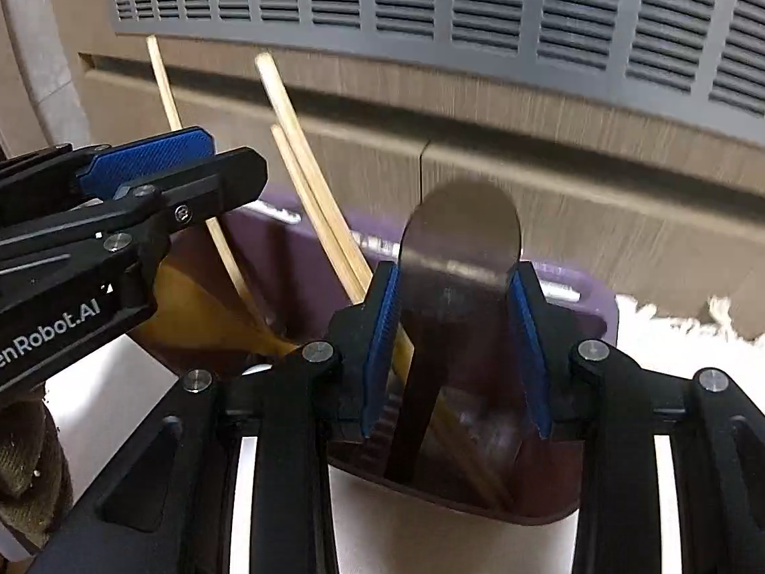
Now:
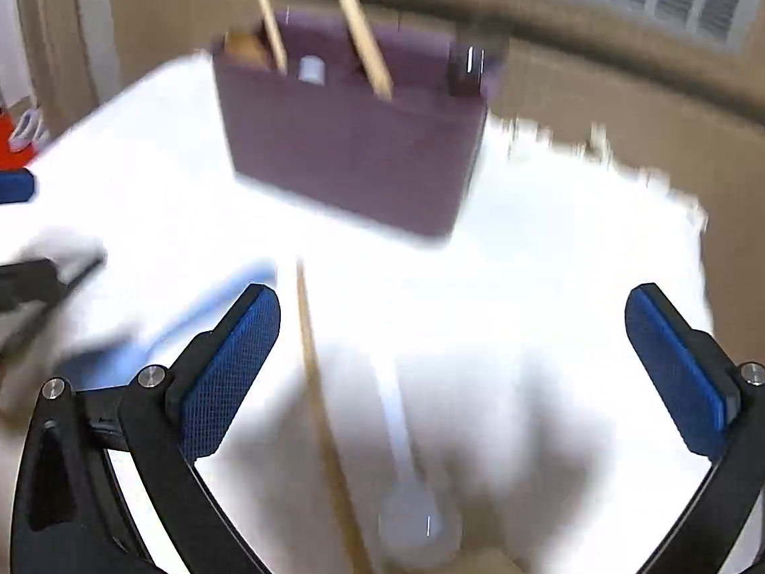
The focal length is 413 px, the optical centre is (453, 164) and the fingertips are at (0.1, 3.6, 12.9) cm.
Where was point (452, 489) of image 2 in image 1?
out of view
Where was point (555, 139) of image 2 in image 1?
[659, 313]
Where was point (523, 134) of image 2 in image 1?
[621, 306]
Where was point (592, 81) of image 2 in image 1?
[727, 244]
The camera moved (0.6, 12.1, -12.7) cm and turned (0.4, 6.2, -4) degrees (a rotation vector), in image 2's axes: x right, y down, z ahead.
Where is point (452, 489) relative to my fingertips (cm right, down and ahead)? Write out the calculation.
Same point in image 1: out of view, so can't triangulate
Depth ≈ 14.6 cm
Right of the camera ≈ -0.1 cm
Down from the camera ≈ 14.9 cm
Offset = (right, down, depth) − fingertips = (-0.1, 14.9, 14.6) − (0.1, 3.6, 12.9) = (-0.2, 11.3, 1.7) cm
Between the fingers? no
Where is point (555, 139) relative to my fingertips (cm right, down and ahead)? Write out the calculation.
Same point in image 1: (659, 313)
Lens distortion: too large to triangulate
Depth ≈ 36.1 cm
Right of the camera ≈ 9.1 cm
Down from the camera ≈ -2.2 cm
Offset = (right, down, depth) − fingertips = (9.1, -2.2, 36.1) − (0.1, 3.6, 12.9) = (9.0, -5.8, 23.2) cm
Between the fingers? no
